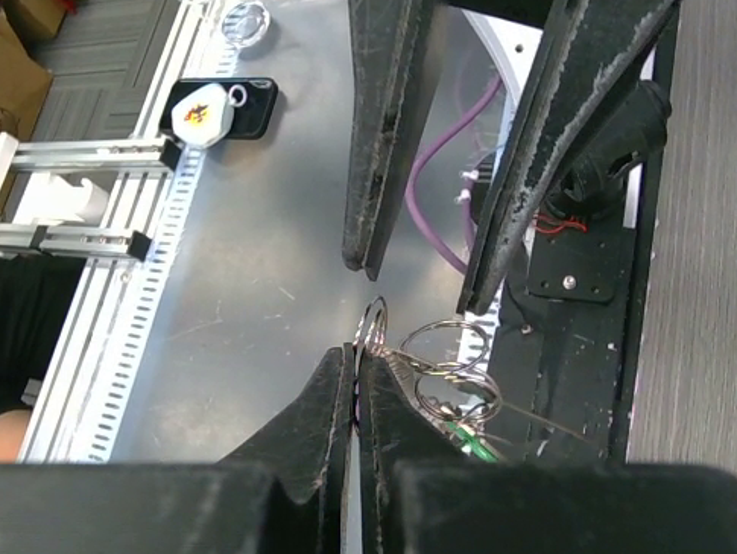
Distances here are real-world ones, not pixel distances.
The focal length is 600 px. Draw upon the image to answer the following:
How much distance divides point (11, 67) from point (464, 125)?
204.5 centimetres

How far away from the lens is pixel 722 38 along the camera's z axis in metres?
0.526

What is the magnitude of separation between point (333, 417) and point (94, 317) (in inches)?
25.39

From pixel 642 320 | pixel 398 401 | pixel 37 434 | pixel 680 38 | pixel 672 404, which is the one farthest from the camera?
pixel 37 434

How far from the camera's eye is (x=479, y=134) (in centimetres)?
58.0

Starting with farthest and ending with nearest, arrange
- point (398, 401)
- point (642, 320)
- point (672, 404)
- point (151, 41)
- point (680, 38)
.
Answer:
1. point (151, 41)
2. point (680, 38)
3. point (642, 320)
4. point (672, 404)
5. point (398, 401)

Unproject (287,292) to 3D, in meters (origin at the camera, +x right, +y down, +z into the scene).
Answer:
(-0.080, 0.016, 0.588)

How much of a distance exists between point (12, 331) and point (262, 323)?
47.0 centimetres

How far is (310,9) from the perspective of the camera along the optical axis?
2.345 feet

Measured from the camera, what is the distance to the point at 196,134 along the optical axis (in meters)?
0.655

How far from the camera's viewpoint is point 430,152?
58.8cm

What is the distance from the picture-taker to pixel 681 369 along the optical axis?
44.7 cm

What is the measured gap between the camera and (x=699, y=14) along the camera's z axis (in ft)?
1.780

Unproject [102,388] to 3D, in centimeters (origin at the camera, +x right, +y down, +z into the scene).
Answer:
(-28.4, 11.9, 62.8)

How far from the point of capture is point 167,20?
206.8cm

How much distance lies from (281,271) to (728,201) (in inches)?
15.76

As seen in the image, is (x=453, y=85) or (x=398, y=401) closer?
(x=398, y=401)

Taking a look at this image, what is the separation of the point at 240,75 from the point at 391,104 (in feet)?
2.133

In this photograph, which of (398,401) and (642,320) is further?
(642,320)

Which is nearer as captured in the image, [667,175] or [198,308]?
[667,175]

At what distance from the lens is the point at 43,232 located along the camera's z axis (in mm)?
703

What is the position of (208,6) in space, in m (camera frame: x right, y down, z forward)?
(-0.208, -0.351, 0.779)
